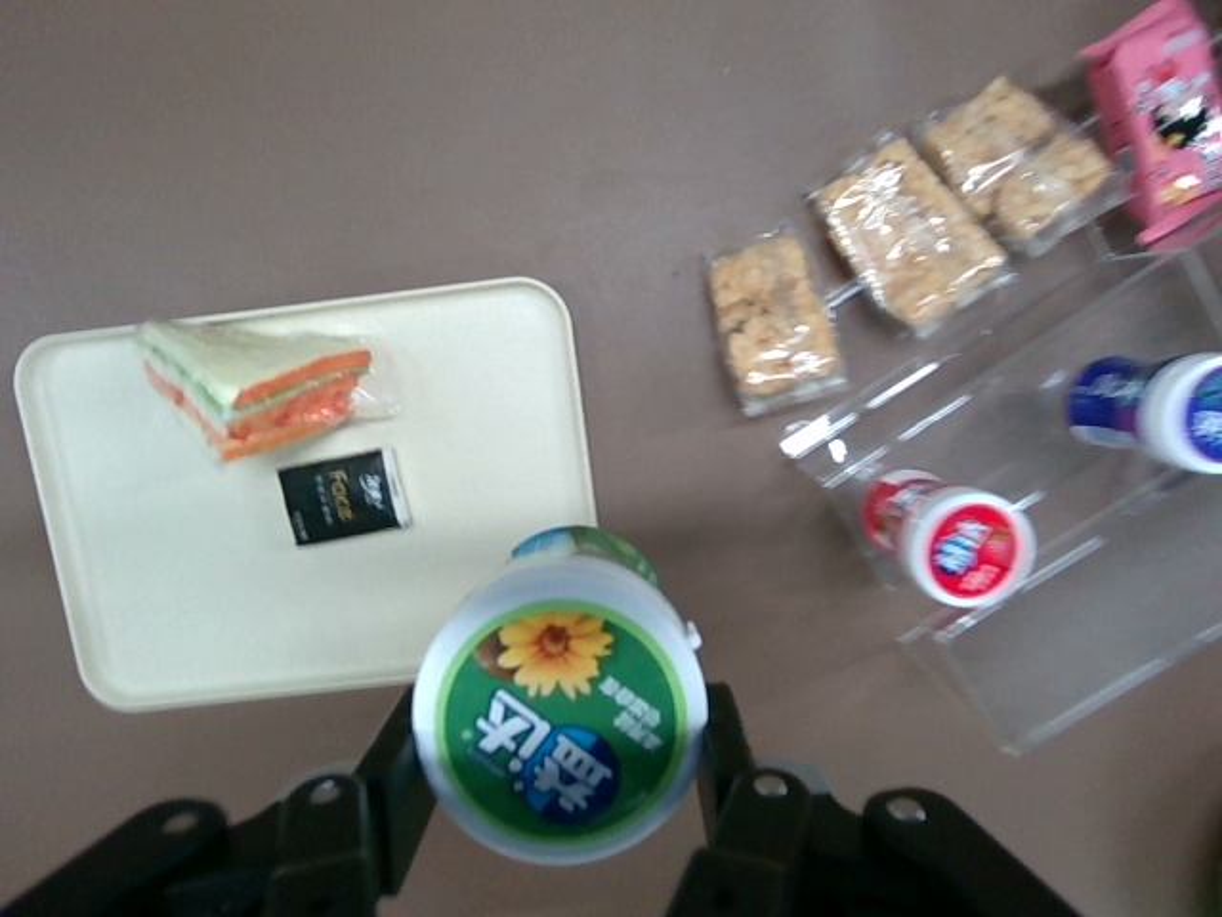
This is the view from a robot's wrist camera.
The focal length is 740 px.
(1) Looking at this picture, how long is the black packet?
a. 12.3 centimetres
b. 7.6 centimetres
Solution: b
(2) the black packet how wide
a. 3.7 centimetres
b. 5.3 centimetres
c. 1.8 centimetres
d. 2.6 centimetres
Solution: b
(3) Tell me how far it is between the black packet seen at (346, 495) and the tray seen at (197, 602).
a. 24.2 centimetres
b. 15.0 centimetres
Solution: b
(4) Along the viewing direction, how far away is the black packet?
a. 72.5 centimetres
b. 48.1 centimetres
Solution: b
